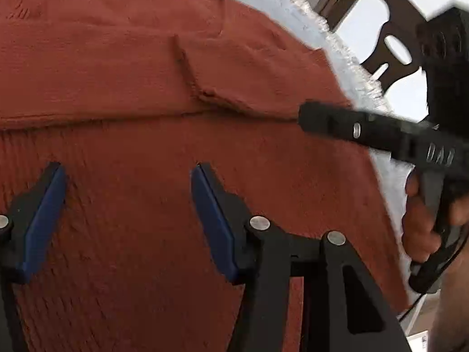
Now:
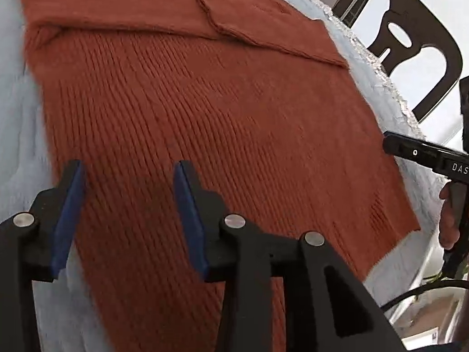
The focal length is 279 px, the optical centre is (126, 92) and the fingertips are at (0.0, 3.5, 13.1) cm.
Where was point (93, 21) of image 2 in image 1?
[7, 117]
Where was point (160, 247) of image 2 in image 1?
out of view
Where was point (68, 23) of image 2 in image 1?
out of view
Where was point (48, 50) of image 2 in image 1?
out of view
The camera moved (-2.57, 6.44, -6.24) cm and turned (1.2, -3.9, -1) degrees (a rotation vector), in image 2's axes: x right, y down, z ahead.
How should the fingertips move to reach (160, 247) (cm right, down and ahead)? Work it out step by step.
Match in image 1: out of view, so can't triangulate
Estimated depth ≈ 10.6 cm
Right of the camera ≈ 1.5 cm
Down from the camera ≈ 6.6 cm
From the fingertips = (right, down, depth) − fingertips = (1.5, 6.6, 10.6) − (0.0, 3.5, 13.1) = (1.5, 3.1, -2.5) cm
Is that point where the fingertips would close? no
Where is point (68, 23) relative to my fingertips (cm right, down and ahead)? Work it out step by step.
Match in image 1: out of view, so can't triangulate
Estimated depth ≈ 18.2 cm
Right of the camera ≈ -3.9 cm
Down from the camera ≈ -4.7 cm
From the fingertips = (right, down, depth) − fingertips = (-3.9, -4.7, 18.2) − (0.0, 3.5, 13.1) = (-3.9, -8.2, 5.1) cm
Is that point where the fingertips would close? no
